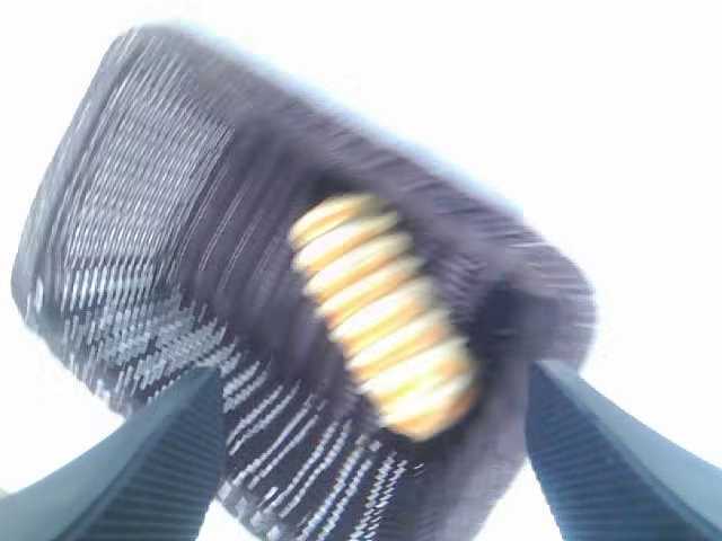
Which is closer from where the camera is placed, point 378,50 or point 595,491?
point 595,491

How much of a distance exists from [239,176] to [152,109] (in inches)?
2.52

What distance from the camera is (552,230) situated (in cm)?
32.8

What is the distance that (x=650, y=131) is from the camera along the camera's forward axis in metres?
0.321

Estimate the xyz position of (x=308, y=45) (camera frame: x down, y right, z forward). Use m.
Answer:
(-0.134, -0.036, 0.368)

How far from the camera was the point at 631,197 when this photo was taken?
1.052ft

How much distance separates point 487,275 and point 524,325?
3.4 cm

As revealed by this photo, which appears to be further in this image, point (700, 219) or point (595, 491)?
point (700, 219)

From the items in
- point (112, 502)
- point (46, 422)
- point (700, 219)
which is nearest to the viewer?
point (112, 502)

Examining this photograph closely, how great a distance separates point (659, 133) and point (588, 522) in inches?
11.06

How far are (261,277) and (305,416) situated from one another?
0.089 metres

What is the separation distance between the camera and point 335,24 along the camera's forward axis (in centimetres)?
36.5

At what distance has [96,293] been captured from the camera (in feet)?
1.121

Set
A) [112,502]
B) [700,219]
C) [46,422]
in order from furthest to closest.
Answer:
[46,422] > [700,219] > [112,502]

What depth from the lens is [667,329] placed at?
312 mm

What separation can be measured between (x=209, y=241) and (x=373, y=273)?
12.4 cm

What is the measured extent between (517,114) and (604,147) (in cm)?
5.1

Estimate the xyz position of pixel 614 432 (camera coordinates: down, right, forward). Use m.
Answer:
(0.027, 0.038, 0.089)

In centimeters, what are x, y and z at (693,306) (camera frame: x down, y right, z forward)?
(2.6, 17.4, 31.0)

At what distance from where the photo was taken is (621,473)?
0.083 metres

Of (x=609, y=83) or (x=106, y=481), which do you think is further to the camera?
(x=609, y=83)

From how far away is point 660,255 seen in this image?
0.315m

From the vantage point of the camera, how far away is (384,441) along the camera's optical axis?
1.105ft
